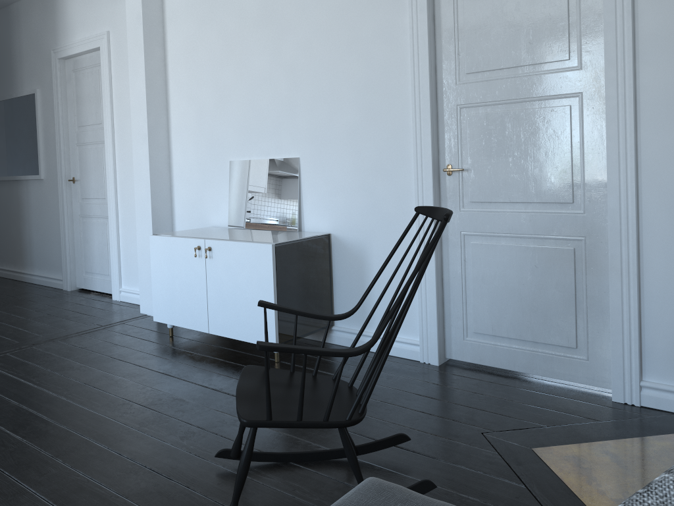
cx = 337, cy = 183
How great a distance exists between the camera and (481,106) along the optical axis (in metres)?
3.20

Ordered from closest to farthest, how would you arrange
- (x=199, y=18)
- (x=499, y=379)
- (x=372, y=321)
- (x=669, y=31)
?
(x=669, y=31) → (x=499, y=379) → (x=372, y=321) → (x=199, y=18)

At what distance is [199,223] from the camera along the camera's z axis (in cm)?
463

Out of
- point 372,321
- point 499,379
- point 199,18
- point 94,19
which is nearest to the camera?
point 499,379

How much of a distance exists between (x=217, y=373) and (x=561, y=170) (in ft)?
7.25

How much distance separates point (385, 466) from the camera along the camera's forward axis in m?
2.26

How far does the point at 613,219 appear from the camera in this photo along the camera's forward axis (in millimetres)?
2731

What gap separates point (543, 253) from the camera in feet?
9.92

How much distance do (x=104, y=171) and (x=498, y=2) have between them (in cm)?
403

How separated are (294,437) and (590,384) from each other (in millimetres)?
1511

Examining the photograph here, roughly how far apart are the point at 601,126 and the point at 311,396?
74.2 inches

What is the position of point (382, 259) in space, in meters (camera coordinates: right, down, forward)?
(0.28, 0.47, 3.58)

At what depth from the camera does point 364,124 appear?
11.8 feet

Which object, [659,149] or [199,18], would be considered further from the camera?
[199,18]

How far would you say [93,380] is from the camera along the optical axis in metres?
3.31

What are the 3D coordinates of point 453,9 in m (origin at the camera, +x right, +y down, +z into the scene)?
(0.66, -0.98, 3.27)

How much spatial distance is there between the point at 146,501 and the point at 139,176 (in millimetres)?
3087

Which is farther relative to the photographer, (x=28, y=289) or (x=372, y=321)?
(x=28, y=289)

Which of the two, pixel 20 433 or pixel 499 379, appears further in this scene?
pixel 499 379

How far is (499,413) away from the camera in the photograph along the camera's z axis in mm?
2682

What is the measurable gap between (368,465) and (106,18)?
459 centimetres

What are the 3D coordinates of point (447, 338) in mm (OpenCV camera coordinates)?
(648, 901, 3385)

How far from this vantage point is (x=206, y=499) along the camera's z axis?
2069 mm
